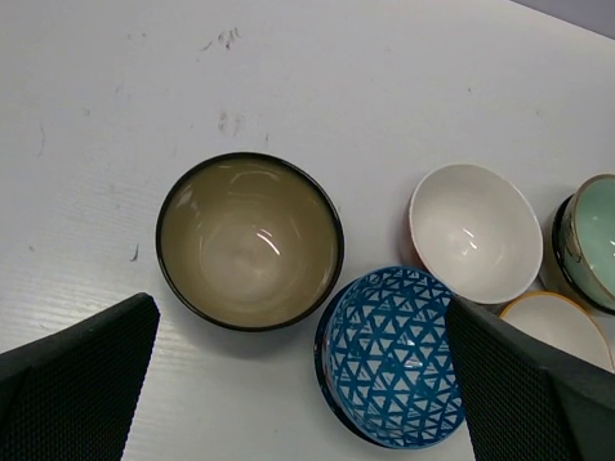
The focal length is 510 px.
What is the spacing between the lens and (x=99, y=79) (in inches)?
16.17

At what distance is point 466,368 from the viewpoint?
127 millimetres

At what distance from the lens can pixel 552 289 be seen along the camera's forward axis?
424 mm

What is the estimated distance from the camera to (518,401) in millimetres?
92

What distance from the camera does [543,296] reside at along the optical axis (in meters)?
0.393

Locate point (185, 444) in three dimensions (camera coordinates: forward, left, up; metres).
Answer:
(0.337, 0.083, -0.145)

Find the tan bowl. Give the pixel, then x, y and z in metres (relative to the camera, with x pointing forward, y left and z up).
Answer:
[249,240], at (0.379, 0.043, -0.007)

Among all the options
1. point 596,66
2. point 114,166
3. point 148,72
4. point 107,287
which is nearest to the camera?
point 107,287

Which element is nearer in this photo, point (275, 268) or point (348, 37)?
point (275, 268)

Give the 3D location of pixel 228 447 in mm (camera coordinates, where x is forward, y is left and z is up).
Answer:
(343, 54, -150)

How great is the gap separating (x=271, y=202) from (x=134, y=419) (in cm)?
17.5

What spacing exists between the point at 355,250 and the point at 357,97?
0.150 m

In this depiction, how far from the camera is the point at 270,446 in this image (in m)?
0.351

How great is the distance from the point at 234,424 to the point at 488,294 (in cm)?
21.5

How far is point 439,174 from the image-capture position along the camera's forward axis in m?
0.401

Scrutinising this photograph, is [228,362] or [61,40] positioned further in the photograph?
[61,40]

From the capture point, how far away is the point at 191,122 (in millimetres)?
419

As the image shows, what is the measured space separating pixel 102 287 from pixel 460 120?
1.178 ft
